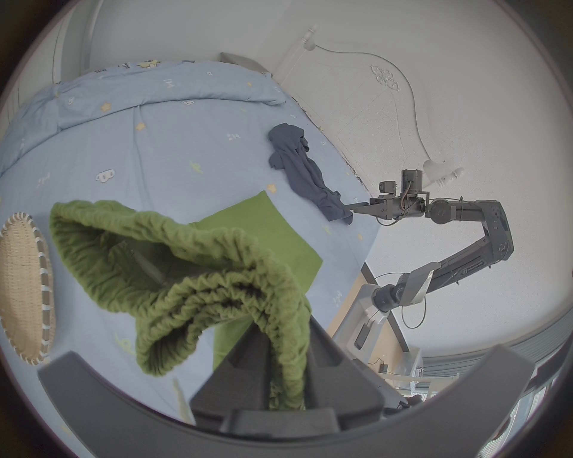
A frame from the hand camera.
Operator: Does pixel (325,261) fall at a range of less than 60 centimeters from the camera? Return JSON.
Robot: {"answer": true}
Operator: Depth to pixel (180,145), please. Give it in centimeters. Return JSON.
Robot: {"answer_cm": 34.9}
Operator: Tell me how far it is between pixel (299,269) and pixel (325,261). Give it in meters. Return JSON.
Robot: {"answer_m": 0.115}
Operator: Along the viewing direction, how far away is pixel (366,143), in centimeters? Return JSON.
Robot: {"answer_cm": 84.6}
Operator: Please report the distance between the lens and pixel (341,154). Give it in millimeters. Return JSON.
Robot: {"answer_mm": 954}
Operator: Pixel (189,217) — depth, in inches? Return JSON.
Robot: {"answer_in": 11.9}
